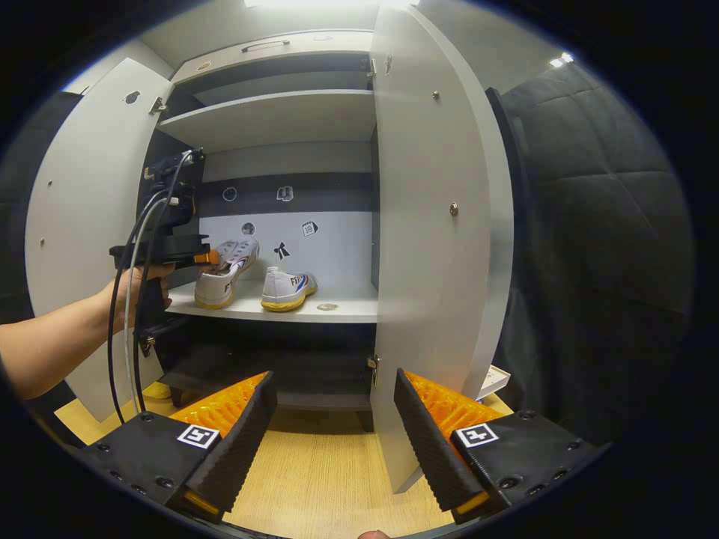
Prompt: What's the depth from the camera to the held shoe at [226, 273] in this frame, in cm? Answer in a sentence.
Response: In camera coordinates, the held shoe at [226, 273] has a depth of 37.7 cm.

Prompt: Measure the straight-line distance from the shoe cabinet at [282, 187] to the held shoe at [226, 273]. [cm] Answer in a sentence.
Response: The Euclidean distance from the shoe cabinet at [282, 187] to the held shoe at [226, 273] measures 32.8 cm.

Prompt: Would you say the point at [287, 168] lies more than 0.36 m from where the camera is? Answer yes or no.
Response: yes

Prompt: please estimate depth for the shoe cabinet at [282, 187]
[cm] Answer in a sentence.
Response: The shoe cabinet at [282, 187] appears at a camera distance of 57.7 cm.

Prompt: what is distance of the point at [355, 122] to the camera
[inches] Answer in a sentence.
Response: Along the camera's viewing axis, the point at [355, 122] is 18.1 in out.

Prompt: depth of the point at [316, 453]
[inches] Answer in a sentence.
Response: Looking through the camera, the point at [316, 453] is about 12.4 in away.

